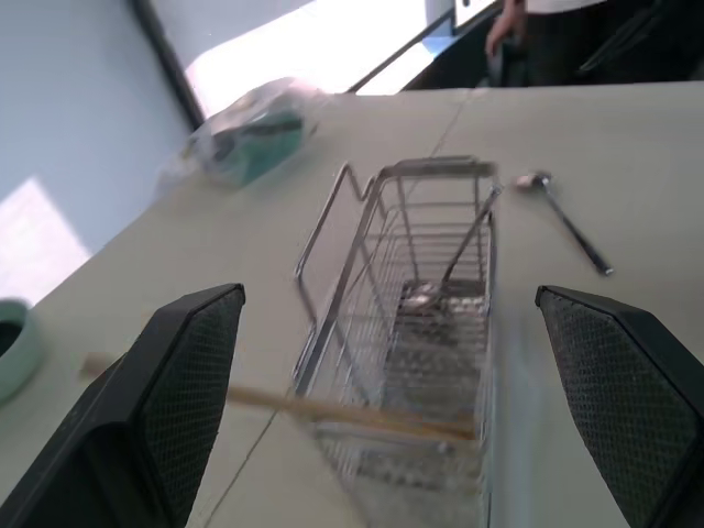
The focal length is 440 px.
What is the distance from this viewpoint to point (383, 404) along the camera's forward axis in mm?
313

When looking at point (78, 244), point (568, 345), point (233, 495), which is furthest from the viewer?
point (78, 244)

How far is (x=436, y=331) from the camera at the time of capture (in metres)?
0.346

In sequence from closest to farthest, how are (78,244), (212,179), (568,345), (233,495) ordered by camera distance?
(568,345) → (233,495) → (212,179) → (78,244)

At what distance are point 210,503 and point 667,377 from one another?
1.019 ft

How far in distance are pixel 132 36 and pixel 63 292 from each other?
0.538 metres

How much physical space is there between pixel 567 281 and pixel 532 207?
10.6 centimetres

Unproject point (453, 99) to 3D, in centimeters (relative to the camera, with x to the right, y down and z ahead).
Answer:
(16.8, -27.2, 70.1)

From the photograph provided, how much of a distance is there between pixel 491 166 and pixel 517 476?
19.4cm

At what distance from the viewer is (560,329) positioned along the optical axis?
0.094 metres

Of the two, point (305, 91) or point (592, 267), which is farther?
point (305, 91)

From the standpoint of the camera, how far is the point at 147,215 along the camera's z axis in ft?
2.095

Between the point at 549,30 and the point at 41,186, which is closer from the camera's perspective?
the point at 41,186

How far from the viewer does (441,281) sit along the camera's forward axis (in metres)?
0.377

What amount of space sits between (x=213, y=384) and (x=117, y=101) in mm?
886

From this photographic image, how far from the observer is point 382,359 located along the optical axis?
0.337 metres

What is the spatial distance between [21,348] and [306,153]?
0.432 metres

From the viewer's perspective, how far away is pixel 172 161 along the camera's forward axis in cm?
64.6

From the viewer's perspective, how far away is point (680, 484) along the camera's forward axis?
6.0 cm

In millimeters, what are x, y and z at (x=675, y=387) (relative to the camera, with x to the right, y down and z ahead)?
(46, 17, 61)

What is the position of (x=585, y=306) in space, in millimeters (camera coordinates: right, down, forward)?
(46, 8, 84)

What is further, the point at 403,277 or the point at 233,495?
the point at 403,277

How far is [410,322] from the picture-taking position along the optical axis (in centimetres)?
35.4
